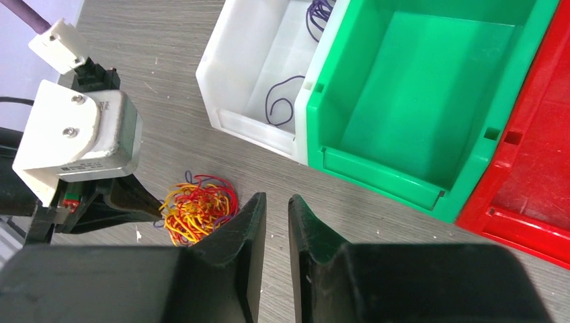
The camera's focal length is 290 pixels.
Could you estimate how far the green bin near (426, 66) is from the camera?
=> 25.7 centimeters.
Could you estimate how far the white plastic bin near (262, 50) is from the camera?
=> 32.2 centimeters.
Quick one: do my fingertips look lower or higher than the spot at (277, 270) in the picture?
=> Higher.
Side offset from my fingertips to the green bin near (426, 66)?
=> 13.3 centimeters right.
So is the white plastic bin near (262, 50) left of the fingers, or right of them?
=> Left.
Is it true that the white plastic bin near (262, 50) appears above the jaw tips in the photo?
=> Yes.
